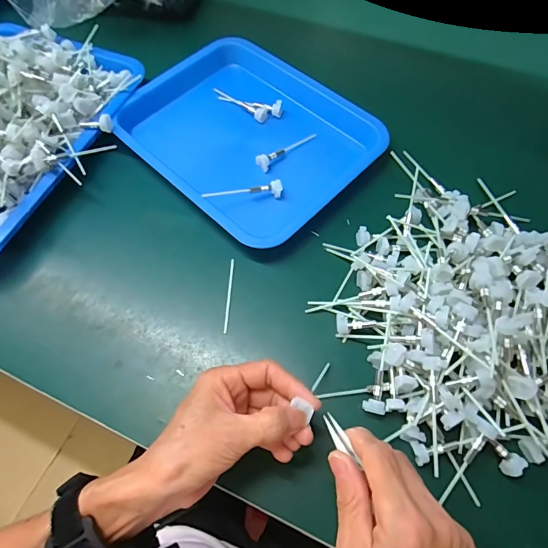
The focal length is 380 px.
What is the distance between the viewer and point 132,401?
1.104 feet

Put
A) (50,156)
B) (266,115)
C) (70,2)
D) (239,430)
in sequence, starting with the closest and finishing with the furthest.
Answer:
1. (239,430)
2. (50,156)
3. (266,115)
4. (70,2)

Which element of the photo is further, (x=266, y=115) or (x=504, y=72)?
(x=504, y=72)

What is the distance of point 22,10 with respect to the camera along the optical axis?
0.575 m

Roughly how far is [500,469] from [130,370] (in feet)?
1.058

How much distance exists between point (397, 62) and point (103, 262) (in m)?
0.622

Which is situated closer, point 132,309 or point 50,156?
point 132,309

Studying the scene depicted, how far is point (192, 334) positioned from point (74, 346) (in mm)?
111

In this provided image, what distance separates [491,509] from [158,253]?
1.210 ft

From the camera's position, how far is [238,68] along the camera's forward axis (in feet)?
1.763

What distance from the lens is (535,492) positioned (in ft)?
0.979

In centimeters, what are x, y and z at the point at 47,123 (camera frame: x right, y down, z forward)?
(-26.0, -17.3, 43.8)

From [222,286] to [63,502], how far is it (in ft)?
0.690

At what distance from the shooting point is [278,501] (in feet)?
0.984

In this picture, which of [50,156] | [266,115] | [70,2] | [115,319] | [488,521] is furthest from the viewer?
[70,2]

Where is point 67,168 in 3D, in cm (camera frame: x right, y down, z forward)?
(-22.7, -11.6, 42.0)

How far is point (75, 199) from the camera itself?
43.3cm

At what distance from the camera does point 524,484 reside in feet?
0.986

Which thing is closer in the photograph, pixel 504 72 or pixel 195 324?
pixel 195 324

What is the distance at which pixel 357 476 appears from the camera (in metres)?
0.235

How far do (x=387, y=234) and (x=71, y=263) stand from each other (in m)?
0.335

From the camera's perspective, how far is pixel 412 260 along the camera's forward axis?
1.219 feet

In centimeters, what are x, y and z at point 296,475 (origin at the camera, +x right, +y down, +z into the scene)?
(1.8, 16.1, 30.6)
